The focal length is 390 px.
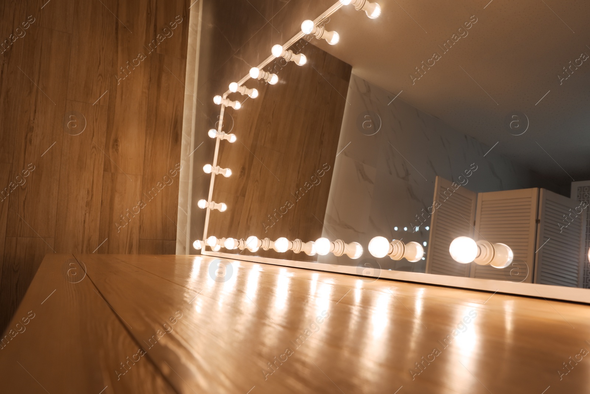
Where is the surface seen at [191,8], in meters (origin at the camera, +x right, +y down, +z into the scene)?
(-0.69, -1.25, 2.55)

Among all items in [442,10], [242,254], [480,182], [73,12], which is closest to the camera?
[480,182]

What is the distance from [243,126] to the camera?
2041mm

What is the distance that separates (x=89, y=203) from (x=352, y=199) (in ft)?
5.49

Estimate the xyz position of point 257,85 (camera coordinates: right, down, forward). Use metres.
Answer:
(-0.19, -0.56, 1.95)

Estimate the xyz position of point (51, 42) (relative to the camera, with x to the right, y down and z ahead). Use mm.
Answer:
(-1305, -826, 2064)

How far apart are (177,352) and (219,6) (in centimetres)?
254

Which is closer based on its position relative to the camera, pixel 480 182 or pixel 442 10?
pixel 480 182

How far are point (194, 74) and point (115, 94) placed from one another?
53cm

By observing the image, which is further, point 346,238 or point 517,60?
point 346,238

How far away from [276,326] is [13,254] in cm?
219

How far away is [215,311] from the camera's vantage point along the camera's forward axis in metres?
0.34

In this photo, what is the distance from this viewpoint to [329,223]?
1193 mm

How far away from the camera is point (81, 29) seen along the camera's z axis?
2.14 m

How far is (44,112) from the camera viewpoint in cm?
204

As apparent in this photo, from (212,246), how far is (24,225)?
37.5 inches

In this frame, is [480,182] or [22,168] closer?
[480,182]

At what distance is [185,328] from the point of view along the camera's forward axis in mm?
264

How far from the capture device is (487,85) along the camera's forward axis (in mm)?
704

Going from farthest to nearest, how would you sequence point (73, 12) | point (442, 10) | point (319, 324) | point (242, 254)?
1. point (73, 12)
2. point (242, 254)
3. point (442, 10)
4. point (319, 324)

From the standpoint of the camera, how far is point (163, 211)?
238 centimetres

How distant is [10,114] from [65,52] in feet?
1.45

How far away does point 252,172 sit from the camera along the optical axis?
1.84 metres
